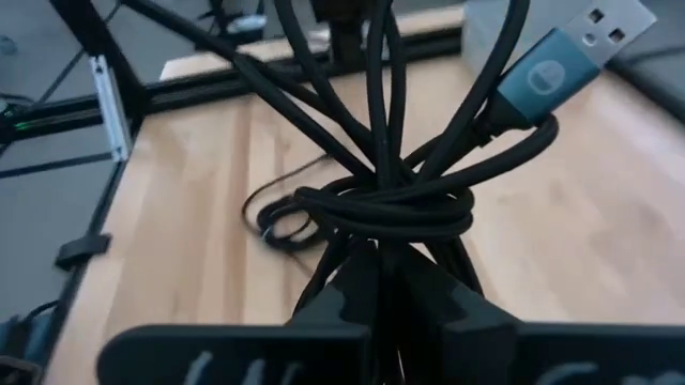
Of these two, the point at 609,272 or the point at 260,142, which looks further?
the point at 260,142

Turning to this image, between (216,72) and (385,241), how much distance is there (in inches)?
23.38

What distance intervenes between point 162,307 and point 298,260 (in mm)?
140

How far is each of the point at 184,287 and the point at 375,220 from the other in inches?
12.73

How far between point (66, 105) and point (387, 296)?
705mm

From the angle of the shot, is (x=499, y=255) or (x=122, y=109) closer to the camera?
(x=499, y=255)

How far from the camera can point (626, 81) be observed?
474 millimetres

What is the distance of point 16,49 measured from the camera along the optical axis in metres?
2.858

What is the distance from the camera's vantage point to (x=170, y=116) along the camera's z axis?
21.89 inches

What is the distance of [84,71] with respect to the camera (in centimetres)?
246.6

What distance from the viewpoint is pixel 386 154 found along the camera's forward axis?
94 mm

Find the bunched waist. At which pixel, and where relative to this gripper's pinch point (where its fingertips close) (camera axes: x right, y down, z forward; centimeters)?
[384,218], offset (0.0, -1.2, -2.3)

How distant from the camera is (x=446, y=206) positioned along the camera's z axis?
89 millimetres

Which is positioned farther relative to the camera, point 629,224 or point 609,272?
point 629,224

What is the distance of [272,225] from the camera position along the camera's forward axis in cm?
37.9

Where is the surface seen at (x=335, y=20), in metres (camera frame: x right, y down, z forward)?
(-0.012, -0.261, 0.520)

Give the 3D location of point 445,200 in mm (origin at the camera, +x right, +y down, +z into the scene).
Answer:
(27, 2, 91)

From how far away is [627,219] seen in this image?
339 millimetres
